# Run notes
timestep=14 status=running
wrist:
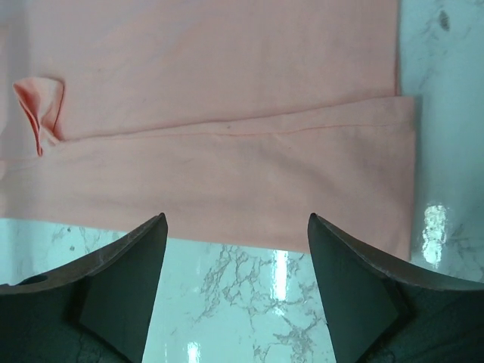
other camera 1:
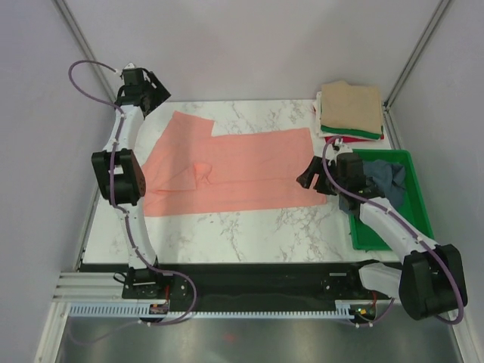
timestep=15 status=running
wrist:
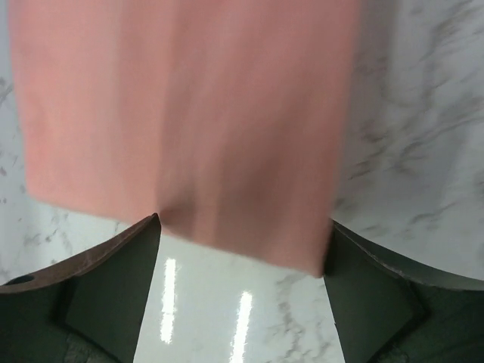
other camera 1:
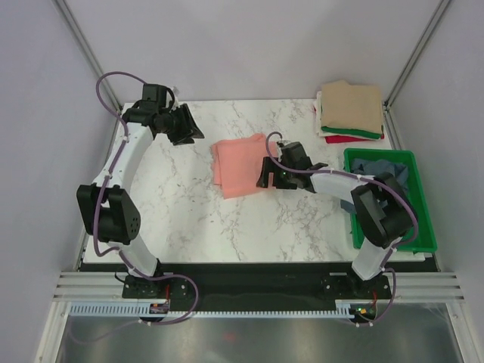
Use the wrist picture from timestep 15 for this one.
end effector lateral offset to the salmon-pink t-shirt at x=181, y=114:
left 30 mm
